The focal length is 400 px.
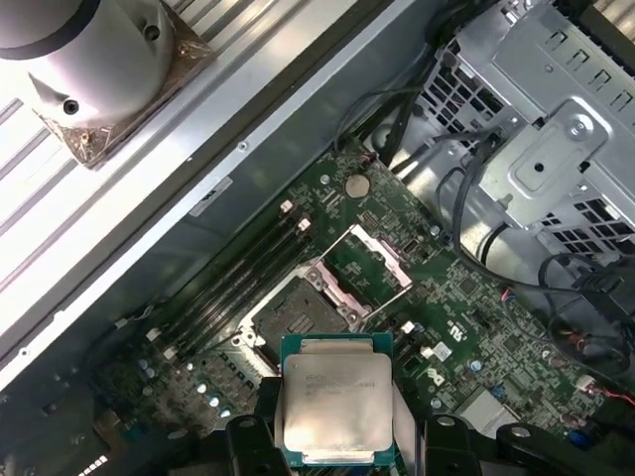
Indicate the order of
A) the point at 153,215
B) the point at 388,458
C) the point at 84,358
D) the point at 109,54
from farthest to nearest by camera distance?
the point at 109,54
the point at 84,358
the point at 153,215
the point at 388,458

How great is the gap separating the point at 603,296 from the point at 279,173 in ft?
0.763

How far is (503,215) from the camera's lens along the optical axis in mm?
252

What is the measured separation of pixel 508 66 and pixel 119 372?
369 millimetres

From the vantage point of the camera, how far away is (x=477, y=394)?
1.020 ft

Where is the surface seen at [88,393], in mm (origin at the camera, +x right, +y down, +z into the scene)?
(-161, 107, 277)

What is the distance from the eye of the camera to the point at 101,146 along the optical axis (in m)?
0.353

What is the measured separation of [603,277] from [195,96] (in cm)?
35.7

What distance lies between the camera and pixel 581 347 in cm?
31.2

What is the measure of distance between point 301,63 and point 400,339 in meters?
0.222

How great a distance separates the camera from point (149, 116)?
1.192 feet

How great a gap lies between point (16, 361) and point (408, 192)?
0.280 meters

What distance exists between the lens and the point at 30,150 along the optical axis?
0.366 meters

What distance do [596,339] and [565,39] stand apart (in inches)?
8.71

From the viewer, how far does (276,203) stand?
1.081ft

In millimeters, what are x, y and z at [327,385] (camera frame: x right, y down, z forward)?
(5, 56, 154)

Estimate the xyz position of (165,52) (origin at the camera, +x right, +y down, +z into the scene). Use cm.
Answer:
(-13.1, -16.7, 34.2)

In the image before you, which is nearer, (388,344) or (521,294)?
(388,344)

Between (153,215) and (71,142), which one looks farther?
(71,142)

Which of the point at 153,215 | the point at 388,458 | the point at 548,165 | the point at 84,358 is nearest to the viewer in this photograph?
the point at 388,458

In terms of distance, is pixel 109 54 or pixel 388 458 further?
pixel 109 54

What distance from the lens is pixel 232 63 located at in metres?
0.366

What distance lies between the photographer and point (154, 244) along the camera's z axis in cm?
18.2
